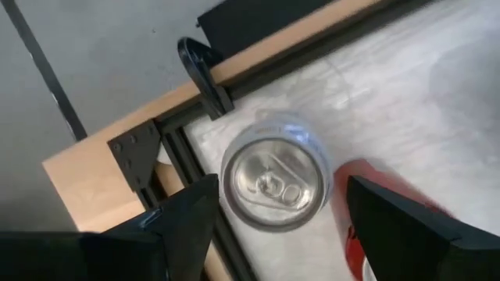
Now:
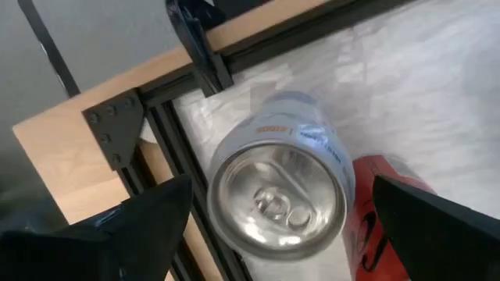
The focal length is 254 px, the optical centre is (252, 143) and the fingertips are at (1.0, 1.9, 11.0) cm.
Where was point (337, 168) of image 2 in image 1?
[314, 154]
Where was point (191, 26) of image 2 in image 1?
[198, 65]
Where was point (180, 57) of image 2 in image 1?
[189, 90]
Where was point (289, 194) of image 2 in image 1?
[282, 176]
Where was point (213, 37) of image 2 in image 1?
[215, 73]
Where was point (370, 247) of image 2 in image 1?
[351, 222]
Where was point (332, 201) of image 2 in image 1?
[315, 178]
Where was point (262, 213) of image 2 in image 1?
[263, 193]
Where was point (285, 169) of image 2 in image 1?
[278, 157]
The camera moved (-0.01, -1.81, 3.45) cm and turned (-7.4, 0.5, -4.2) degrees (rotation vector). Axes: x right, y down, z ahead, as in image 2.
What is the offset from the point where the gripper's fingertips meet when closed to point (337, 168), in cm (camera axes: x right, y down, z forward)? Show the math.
Match in image 1: (314, 154)
Lens distortion: small
With the camera's turn undone = (314, 154) rotated by (7.4, -0.5, 4.2) degrees = (312, 126)
Shift in y = 126 - 168 = -42 px
Pixels from centre = 126 - 143 = -17 px
Depth = (focal length * move down - pixels from centre * move ahead) / shift = (254 * (-1.81) - (-17) * 3.45) / (-42) = (-459.74 - (-58.65)) / (-42) = -401.09 / (-42) = 9.5 cm
Right of the camera = (x - centre x) * depth / focal length = (337 - 252) * 9.5 / 254 = 3.2 cm
Down from the camera = (y - centre y) * depth / focal length = (168 - 143) * 9.5 / 254 = 0.9 cm
Offset = (right, down, depth) - fingertips = (3.2, 0.9, 9.5) - (1.0, 1.9, 11.0) = (2.2, -1.0, -1.5) cm
If I closed now, would that point be between the fingertips? maybe
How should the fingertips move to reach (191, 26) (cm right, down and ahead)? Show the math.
Match in image 1: (198, 65)
Lens distortion: small
With the camera's turn undone = (198, 65) rotated by (7.4, -0.5, 4.2) degrees = (200, 23)
Shift in x = 200 - 191 = 9 px, too small to triangulate
Estimated depth ≈ 18.3 cm
Right of the camera = (x - centre x) * depth / focal length = (191 - 252) * 18.3 / 254 = -4.4 cm
Down from the camera = (y - centre y) * depth / focal length = (26 - 143) * 18.3 / 254 = -8.4 cm
Offset = (right, down, depth) - fingertips = (-4.4, -8.4, 18.3) - (1.0, 1.9, 11.0) = (-5.4, -10.3, 7.3) cm
If I closed now, would that point be between the fingertips? no
